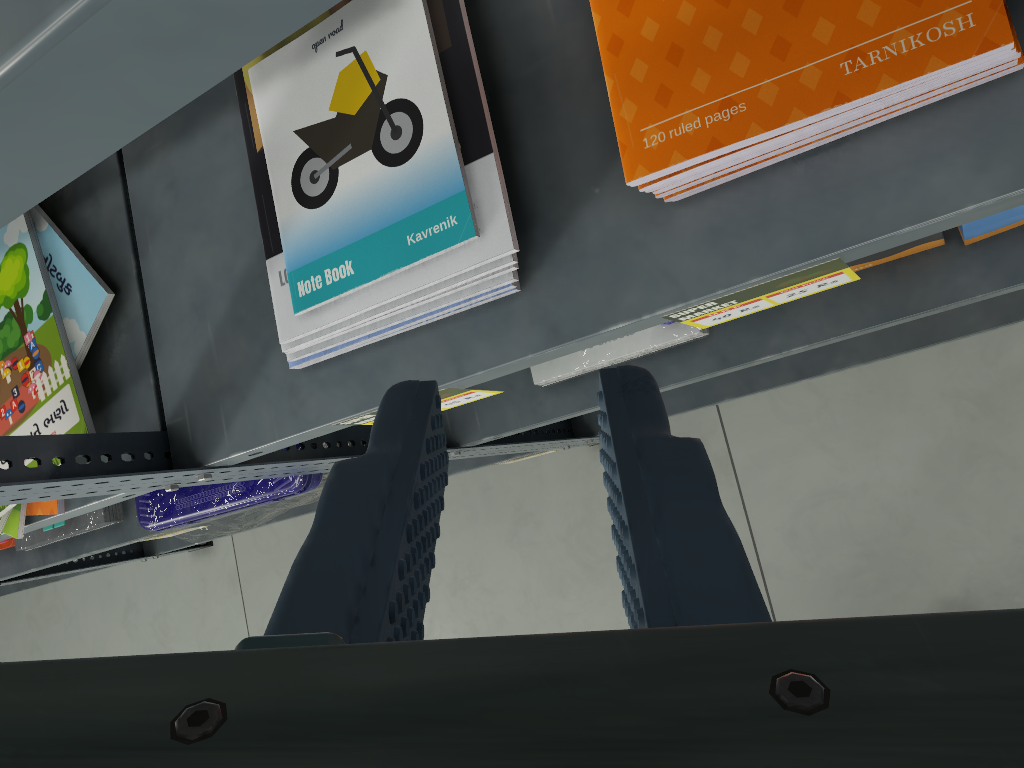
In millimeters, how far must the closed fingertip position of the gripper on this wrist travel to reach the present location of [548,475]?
1424

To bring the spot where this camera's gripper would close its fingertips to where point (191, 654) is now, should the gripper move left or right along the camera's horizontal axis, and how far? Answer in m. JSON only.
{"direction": "left", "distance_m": 0.032}

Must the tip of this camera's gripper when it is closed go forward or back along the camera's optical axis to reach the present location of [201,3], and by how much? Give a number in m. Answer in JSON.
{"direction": "back", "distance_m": 0.025}

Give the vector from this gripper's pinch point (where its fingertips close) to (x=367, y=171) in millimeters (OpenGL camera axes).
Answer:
(-97, 146, -374)

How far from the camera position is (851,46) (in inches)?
14.94

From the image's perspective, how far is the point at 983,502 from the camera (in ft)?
3.976

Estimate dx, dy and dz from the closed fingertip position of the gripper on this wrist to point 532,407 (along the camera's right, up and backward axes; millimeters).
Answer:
(22, -21, -794)

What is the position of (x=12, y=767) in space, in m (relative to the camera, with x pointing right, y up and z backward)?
(-0.041, -0.031, -0.067)

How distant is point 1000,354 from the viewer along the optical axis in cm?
120.5

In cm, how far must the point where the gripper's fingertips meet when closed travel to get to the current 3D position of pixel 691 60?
31.9

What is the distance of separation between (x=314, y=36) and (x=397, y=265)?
18.0 centimetres

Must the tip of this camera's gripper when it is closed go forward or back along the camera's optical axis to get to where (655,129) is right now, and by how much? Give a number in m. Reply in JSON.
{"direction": "forward", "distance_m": 0.262}

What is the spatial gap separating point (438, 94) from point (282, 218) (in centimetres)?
14.8

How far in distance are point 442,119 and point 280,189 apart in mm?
142

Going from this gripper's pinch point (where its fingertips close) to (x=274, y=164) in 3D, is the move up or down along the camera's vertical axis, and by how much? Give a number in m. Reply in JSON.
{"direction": "up", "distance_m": 0.162}

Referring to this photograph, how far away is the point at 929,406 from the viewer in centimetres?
125.0

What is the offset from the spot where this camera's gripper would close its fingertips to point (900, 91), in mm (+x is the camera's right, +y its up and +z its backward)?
(179, 143, -218)

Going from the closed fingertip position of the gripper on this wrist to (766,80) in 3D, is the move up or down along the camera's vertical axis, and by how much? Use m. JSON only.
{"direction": "up", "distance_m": 0.154}

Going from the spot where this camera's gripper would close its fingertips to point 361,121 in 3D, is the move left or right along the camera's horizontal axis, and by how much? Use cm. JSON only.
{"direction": "left", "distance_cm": 10.1}

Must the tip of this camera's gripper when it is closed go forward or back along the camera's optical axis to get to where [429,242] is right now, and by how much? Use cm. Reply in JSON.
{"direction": "forward", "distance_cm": 34.7}
